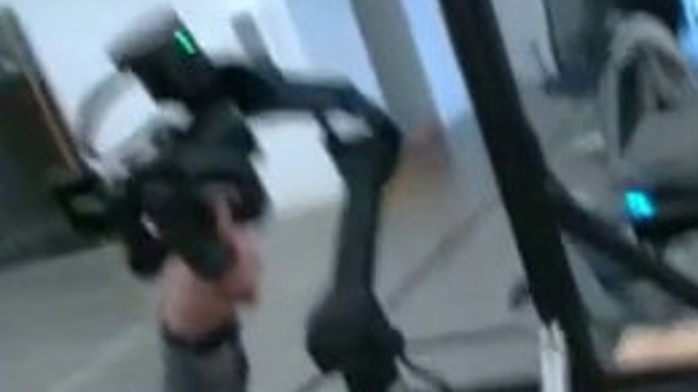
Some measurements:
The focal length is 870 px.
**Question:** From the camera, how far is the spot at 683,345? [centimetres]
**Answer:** The spot at 683,345 sits about 87.5 cm away.

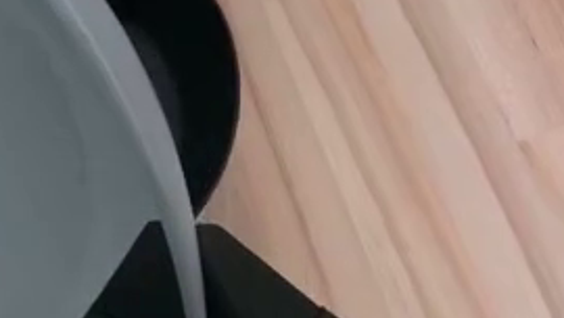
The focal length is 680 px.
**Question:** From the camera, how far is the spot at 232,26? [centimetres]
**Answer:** The spot at 232,26 sits about 36.2 cm away.

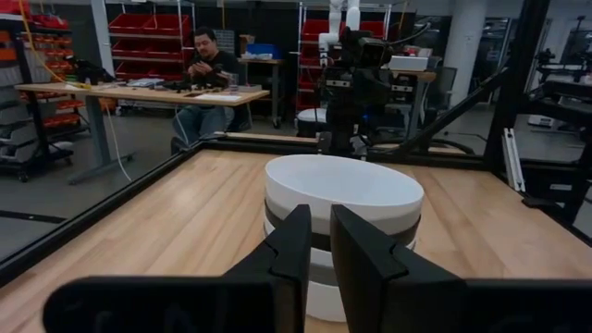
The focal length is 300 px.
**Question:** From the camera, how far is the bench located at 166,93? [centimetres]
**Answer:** The bench located at 166,93 sits about 220.2 cm away.

